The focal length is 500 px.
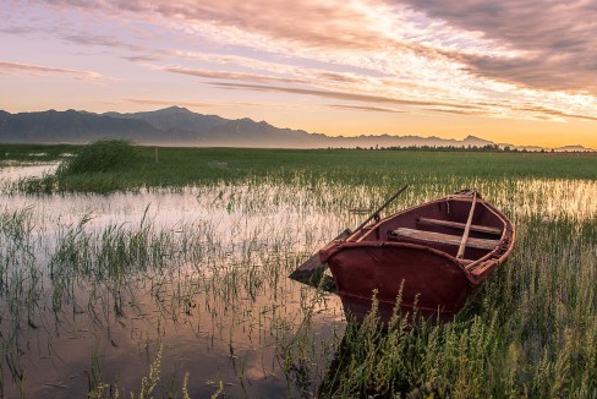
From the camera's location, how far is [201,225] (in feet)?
48.1

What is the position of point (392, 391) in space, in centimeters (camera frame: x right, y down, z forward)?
(102, 203, 543)

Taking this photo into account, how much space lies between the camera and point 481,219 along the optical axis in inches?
479

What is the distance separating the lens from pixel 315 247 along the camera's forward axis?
1216cm

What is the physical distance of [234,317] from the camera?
792cm

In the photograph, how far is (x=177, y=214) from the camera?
54.9 ft

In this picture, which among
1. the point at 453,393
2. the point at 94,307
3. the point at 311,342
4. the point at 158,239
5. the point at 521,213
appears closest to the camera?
the point at 453,393

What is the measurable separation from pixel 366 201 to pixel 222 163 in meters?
23.1

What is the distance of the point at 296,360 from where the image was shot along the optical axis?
6.39m

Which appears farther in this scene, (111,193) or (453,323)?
(111,193)

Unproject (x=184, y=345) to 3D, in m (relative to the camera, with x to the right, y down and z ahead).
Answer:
(-1.50, 1.93, 7.00)

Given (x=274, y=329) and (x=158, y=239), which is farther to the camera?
(x=158, y=239)

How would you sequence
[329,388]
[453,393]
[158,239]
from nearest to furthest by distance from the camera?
[453,393] → [329,388] → [158,239]

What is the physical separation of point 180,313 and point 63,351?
5.70 feet

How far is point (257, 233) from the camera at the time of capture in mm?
13669

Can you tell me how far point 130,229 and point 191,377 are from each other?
338 inches

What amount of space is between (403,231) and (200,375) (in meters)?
4.98

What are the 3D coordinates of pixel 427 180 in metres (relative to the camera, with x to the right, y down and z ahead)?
(7.07, -1.05, 26.54)

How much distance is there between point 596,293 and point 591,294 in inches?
44.6

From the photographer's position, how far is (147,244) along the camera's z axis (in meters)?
12.4

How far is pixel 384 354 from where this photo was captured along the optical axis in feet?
17.6

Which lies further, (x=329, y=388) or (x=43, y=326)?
(x=43, y=326)

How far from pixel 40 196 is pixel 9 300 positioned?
14.0 metres
